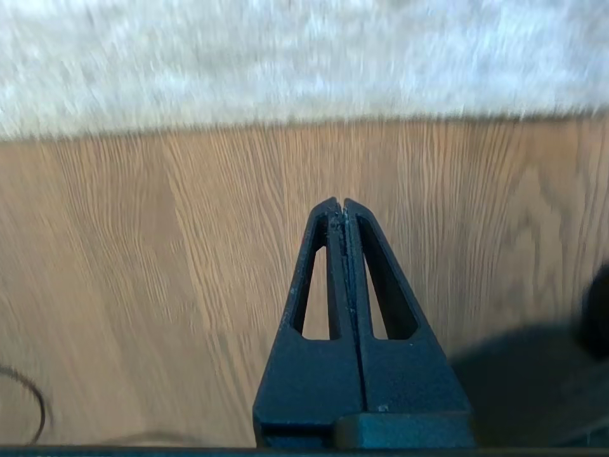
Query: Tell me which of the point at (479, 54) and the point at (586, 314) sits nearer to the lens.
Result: The point at (479, 54).
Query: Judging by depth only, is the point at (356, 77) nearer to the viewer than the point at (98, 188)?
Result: Yes.
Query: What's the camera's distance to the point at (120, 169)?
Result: 47.6 cm.
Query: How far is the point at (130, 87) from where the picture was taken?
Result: 42.4 cm.
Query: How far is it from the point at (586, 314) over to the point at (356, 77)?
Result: 42.3 cm.
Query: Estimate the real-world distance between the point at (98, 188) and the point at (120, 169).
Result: 4.0 cm.
